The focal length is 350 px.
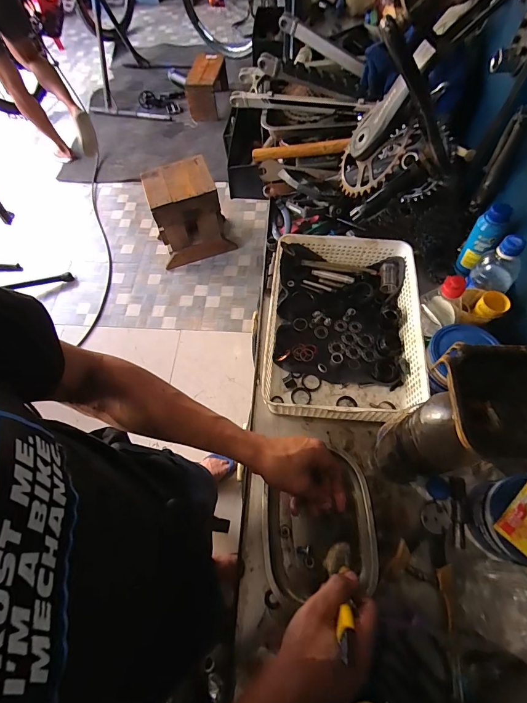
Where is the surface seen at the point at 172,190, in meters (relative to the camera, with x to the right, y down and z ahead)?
(-0.407, -0.719, 1.512)

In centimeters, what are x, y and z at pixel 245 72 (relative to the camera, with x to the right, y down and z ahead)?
(-4.4, -68.1, 82.4)

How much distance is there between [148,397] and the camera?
41.6cm

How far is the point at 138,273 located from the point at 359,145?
5.057 ft

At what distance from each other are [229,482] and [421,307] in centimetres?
100.8

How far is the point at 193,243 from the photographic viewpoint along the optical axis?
173.0cm

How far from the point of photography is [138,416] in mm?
424

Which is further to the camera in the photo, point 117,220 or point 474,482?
point 117,220

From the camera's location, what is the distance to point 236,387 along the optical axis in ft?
5.095

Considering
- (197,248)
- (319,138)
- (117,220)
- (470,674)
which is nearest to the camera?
(470,674)

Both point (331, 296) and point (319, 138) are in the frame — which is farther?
point (319, 138)

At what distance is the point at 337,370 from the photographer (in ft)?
2.006

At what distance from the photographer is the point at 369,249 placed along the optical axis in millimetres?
656

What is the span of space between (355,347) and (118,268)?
5.179ft

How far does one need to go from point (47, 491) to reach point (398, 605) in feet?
1.533

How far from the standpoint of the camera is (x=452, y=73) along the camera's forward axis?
65.9 centimetres

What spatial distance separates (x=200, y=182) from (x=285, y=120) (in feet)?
2.536

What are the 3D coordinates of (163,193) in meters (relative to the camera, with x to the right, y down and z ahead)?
(-0.458, -0.721, 1.544)

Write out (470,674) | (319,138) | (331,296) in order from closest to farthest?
(470,674)
(331,296)
(319,138)

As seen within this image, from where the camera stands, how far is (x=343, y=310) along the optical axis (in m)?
0.652

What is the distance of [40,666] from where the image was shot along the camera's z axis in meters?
0.202

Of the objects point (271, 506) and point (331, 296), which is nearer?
point (271, 506)

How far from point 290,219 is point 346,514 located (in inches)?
23.63
